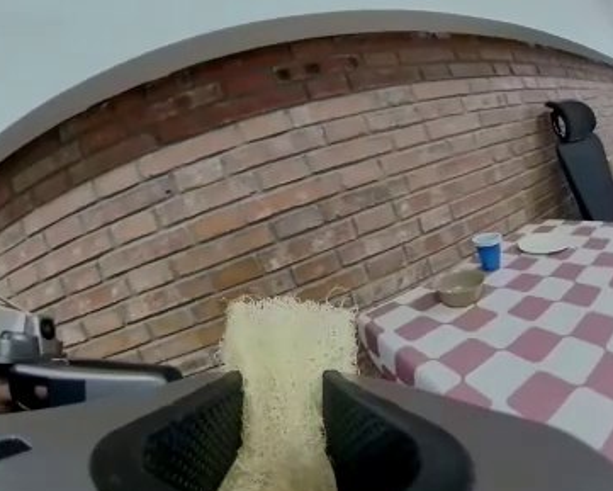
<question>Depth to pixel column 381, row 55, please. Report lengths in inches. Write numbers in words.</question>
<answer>twenty-four inches</answer>
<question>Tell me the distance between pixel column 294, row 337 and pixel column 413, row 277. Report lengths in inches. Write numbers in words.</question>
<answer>twenty-six inches</answer>
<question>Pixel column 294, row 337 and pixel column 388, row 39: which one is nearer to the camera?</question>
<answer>pixel column 294, row 337</answer>
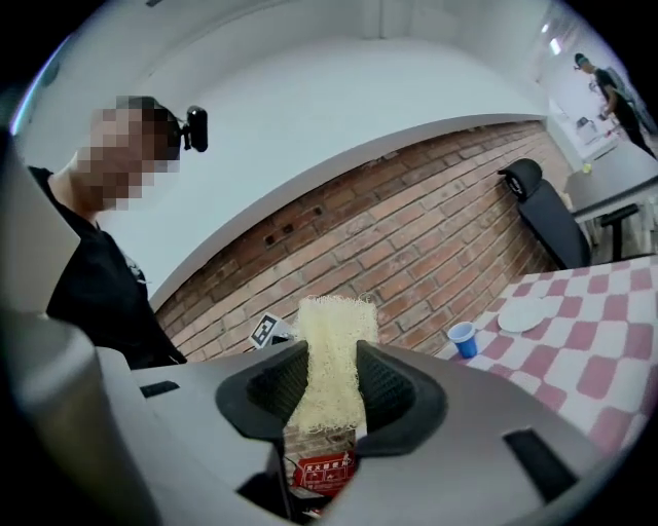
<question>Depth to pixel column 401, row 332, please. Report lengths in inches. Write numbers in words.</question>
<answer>eighteen inches</answer>
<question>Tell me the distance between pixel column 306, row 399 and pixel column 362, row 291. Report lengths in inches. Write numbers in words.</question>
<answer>sixteen inches</answer>
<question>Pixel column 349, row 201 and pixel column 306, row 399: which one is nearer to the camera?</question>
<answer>pixel column 306, row 399</answer>
